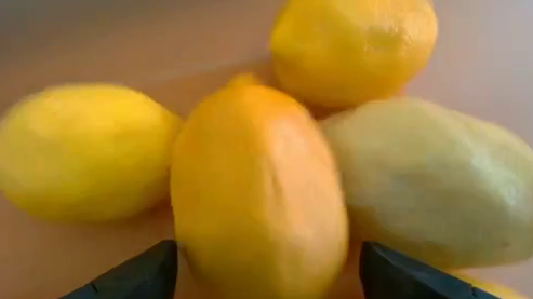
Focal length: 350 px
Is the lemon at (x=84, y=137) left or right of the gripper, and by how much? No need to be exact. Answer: Left: 0.06m.
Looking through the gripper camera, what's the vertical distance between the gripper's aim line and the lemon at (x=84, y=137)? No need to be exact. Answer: Up: 0.04m.
